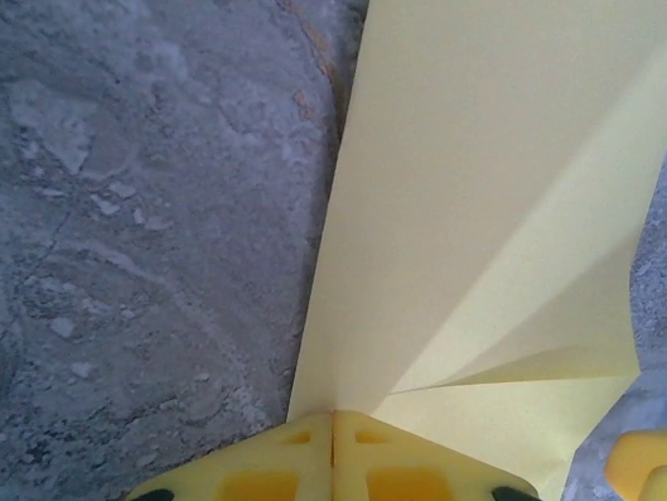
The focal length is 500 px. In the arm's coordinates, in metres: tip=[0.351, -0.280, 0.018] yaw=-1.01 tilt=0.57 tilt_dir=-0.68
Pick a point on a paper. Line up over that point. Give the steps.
Paper: at (506, 177)
Where the gripper would land: (326, 436)
Error right in the image ≈ 0.041 m
Error up in the image ≈ 0.046 m
Image right, in the arm's axes = (cos(yaw), sin(yaw)) = (cos(-1.01), sin(-1.01)) = (0.532, -0.847)
Image up, in the arm's axes = (-sin(yaw), cos(yaw)) = (0.847, 0.532)
Move = error right × image right + error up × image up = 0.041 × (0.532, -0.847) + 0.046 × (0.847, 0.532) = (0.061, -0.010) m
Goal = tip + move = (0.351, -0.280) + (0.061, -0.010) = (0.412, -0.290) m
Distance to move = √(0.061² + (-0.010)²) = 0.062 m
Lined up already (within 0.02 m)? 0.062 ≥ 0.02, so no
